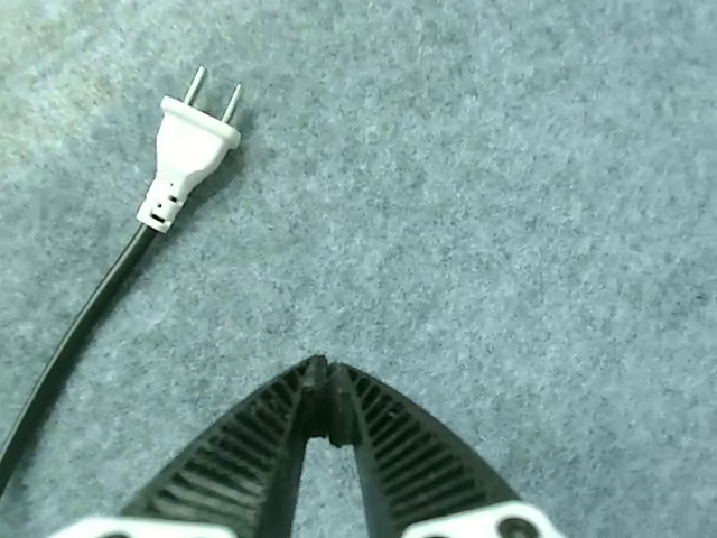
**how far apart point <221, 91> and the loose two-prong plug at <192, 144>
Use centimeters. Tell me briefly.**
roughly 2.6 cm

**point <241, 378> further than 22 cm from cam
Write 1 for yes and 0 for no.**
0

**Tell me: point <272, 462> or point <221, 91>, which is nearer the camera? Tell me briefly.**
Should be point <272, 462>.

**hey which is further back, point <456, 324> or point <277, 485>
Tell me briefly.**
My answer is point <456, 324>.

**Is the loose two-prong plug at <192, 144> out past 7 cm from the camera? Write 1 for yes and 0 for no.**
1

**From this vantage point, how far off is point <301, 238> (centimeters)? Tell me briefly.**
17.1 cm from the camera.

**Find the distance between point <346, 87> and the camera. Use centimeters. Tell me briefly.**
Somewhere near 17.9 cm.

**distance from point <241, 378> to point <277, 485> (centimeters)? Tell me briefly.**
That's roughly 8.0 cm.

